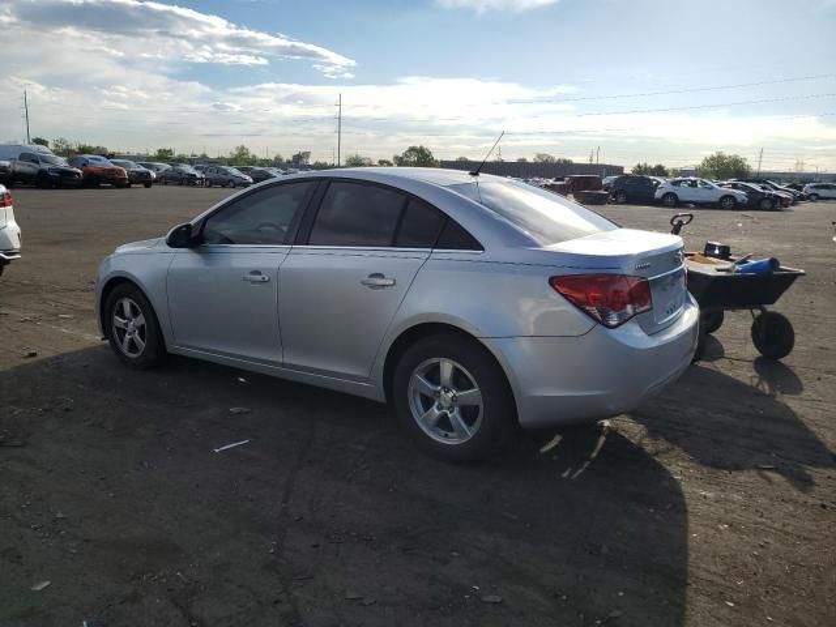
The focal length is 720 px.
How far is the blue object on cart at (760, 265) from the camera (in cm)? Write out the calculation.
Endpoints: (735, 267), (780, 265)
Physical span ≈ 39.3 cm
Span in the image = √((780 − 735)² + (267 − 265)²) = 45 px
Distance from the camera = focal length × physical span / span in the image = 720 × 39.3 / 45 = 628.8 cm
